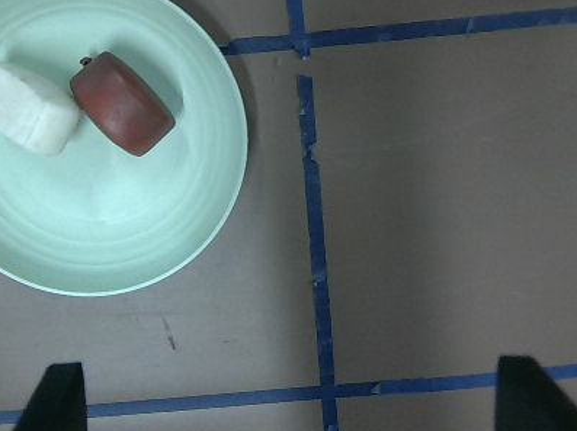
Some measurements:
How far are you from the plate at pixel 95,218? Measure from the fingertips. No need to be exact. Tell me briefly.
Straight-line range from the fingertips to the plate at pixel 95,218: 12 inches.
